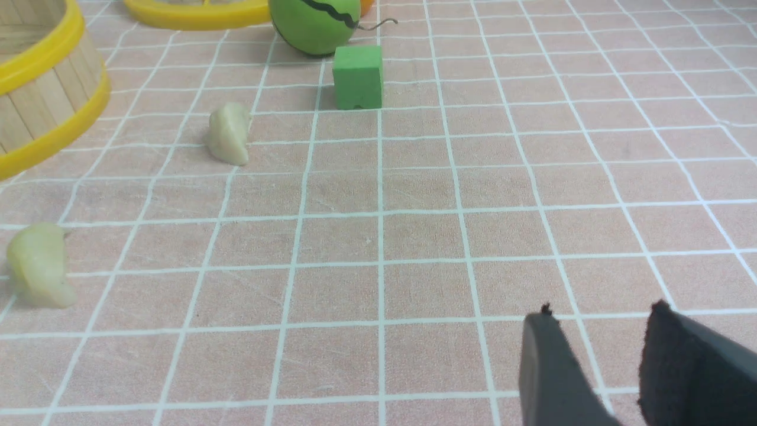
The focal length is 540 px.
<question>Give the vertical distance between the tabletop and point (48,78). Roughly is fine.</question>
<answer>~5 cm</answer>
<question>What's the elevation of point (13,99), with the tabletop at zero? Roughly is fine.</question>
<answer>~5 cm</answer>
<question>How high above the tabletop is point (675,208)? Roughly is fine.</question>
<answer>~0 cm</answer>
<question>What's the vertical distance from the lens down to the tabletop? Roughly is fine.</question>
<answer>~22 cm</answer>
